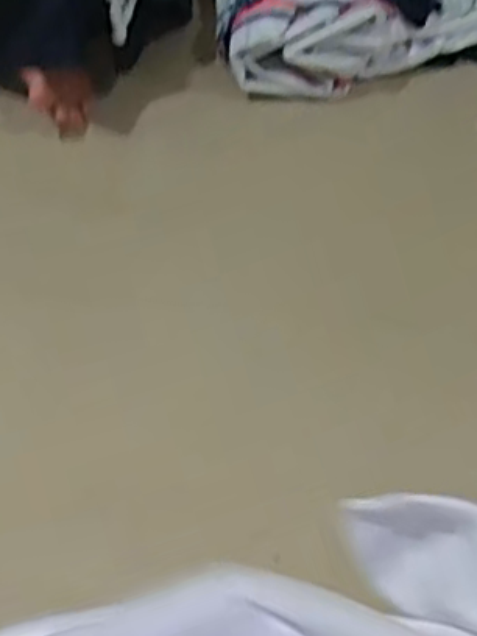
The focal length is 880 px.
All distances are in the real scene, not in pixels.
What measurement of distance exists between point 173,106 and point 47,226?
18.9 cm

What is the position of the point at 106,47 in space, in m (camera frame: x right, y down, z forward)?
(-0.133, -0.272, 0.926)

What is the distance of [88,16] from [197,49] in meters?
0.200

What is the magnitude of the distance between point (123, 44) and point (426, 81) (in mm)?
344

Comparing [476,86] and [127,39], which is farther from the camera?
[476,86]

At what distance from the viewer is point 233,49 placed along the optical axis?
37.67 inches

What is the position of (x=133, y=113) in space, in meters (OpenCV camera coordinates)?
(-0.111, -0.216, 0.965)

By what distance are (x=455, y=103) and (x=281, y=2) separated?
23.8cm

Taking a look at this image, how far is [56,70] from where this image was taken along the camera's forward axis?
0.906 m

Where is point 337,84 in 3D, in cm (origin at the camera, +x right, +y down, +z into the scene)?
(11.1, -25.6, 99.9)

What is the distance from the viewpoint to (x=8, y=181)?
3.066 ft

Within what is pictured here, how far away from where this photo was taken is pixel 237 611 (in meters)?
0.227

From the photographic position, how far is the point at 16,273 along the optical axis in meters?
0.961

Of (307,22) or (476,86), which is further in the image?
(476,86)

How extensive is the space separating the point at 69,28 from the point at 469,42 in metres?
0.454

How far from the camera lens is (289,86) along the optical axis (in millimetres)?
984

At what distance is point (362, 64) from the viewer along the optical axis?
985mm

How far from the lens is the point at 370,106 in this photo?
3.361ft

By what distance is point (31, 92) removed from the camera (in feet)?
2.967

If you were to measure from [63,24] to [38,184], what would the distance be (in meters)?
0.166
